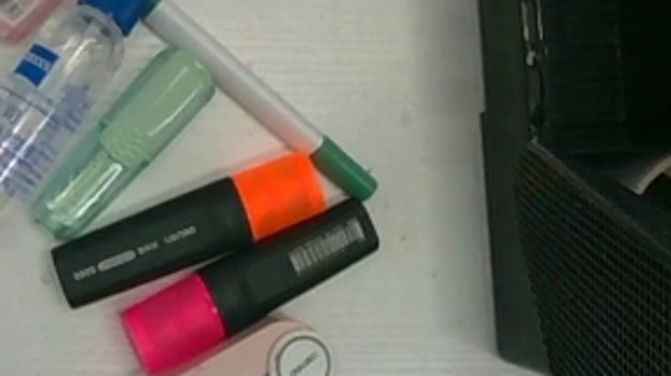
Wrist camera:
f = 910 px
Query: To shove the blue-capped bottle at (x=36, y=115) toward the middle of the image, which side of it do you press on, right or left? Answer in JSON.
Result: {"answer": "left"}
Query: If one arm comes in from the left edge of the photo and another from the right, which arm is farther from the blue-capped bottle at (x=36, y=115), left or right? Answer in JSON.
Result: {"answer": "right"}
